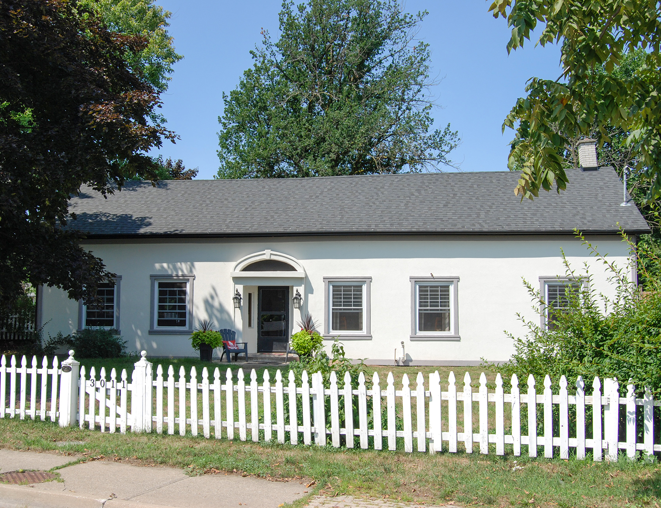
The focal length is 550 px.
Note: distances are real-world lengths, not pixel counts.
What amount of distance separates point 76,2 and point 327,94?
2181 centimetres

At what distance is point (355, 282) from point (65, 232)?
24.2ft

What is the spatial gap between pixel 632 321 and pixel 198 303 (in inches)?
483

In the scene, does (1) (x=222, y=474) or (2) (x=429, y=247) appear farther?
(2) (x=429, y=247)

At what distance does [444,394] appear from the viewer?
625 cm

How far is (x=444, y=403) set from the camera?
934cm

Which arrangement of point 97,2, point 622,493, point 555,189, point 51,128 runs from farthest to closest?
1. point 97,2
2. point 555,189
3. point 51,128
4. point 622,493

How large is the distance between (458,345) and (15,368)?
10695 mm

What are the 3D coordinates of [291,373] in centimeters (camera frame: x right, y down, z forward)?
(-48, 148, 686)

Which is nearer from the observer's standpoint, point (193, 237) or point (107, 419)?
point (107, 419)

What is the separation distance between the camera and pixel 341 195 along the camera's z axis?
17484mm

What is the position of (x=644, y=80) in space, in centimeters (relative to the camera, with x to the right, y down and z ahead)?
(360, -199, 631)

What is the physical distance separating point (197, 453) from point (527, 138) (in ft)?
16.6

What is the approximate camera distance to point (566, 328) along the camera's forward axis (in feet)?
21.1

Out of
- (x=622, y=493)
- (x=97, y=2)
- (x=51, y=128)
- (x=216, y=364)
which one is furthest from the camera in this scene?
(x=97, y=2)

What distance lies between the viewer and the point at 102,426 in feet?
24.7

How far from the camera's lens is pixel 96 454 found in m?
6.51

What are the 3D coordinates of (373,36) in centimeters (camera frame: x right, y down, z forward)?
(263, -1347, 3409)

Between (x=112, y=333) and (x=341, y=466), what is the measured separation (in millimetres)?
11901

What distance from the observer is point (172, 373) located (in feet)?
23.6

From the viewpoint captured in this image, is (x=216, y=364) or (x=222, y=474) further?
(x=216, y=364)

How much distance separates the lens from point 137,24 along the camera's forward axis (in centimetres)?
2742

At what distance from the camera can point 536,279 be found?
1484 centimetres
